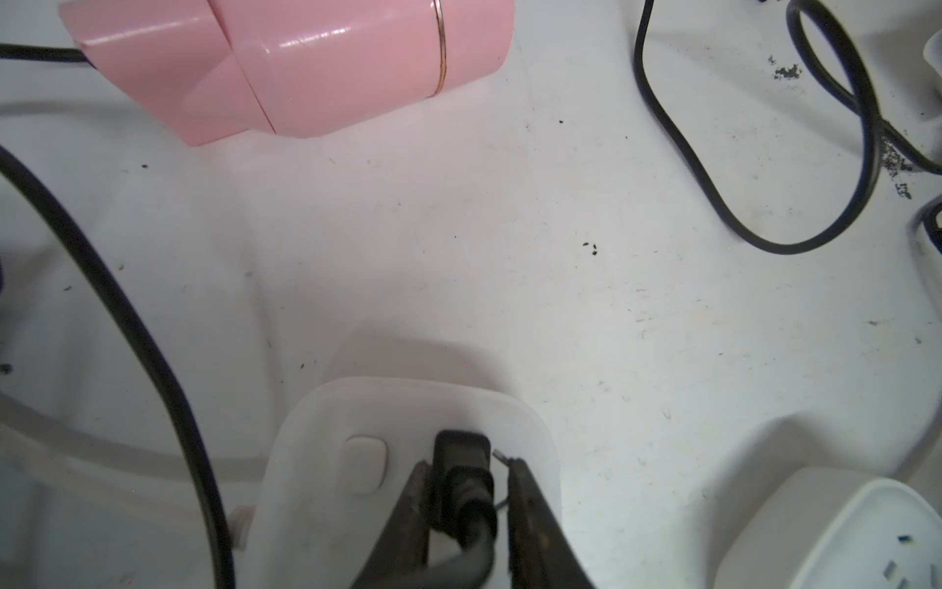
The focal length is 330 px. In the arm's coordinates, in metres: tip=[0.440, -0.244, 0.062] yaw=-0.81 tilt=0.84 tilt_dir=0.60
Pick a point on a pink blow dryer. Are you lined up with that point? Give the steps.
Pink blow dryer: pixel (305, 61)
Going straight down, the gripper lands at: (469, 474)
Error right in the picture ≈ -0.065 m
Error up in the picture ≈ 0.138 m
Picture right, in the arm's axes = (cos(yaw), sin(yaw)) = (cos(-0.81), sin(-0.81)) = (0.689, -0.724)
Picture up, in the arm's axes = (-sin(yaw), cos(yaw)) = (0.724, 0.689)
Move = error right × picture right + error up × picture up = -0.065 × (0.689, -0.724) + 0.138 × (0.724, 0.689) = (0.055, 0.142) m
New position = tip + move = (0.440, -0.244) + (0.055, 0.142) = (0.495, -0.102) m
Distance to move = √(0.055² + 0.142²) = 0.152 m
Lined up (within 0.02 m)? 0.152 ≥ 0.02, so no
